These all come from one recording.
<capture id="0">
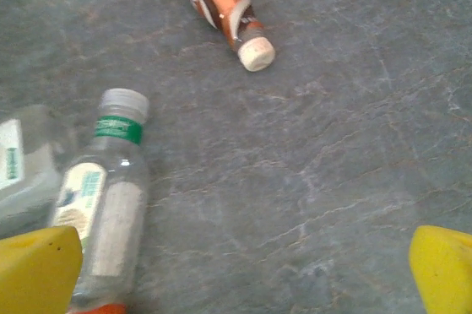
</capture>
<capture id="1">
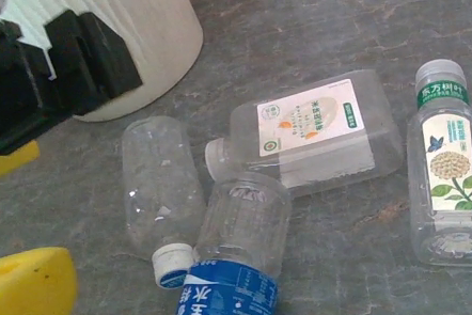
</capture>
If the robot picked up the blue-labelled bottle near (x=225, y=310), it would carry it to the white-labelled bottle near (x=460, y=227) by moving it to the right in the frame.
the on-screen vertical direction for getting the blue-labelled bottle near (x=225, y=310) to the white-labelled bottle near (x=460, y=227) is up
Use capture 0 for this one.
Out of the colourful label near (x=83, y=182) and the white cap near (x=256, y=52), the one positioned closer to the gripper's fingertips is the colourful label.
